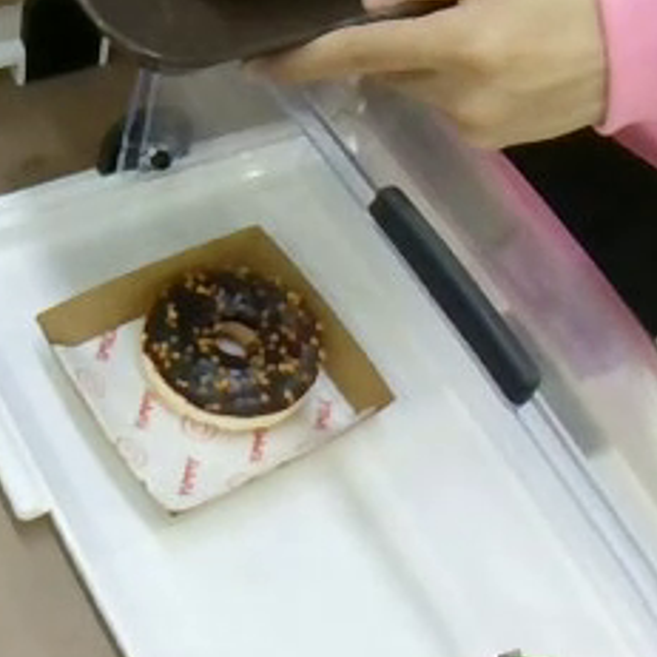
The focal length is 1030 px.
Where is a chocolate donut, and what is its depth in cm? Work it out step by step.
Position in the image: (231, 345)
Edges: (143, 348), (319, 348)
Apparent size = 319 - 143 = 176 px
Real size ~ 9.2 cm
Depth = focal length * real size / apparent size = 1030 * 9.2 / 176 = 53.8 cm
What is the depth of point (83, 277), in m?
0.558
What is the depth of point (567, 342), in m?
0.361
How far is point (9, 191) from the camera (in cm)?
59.3
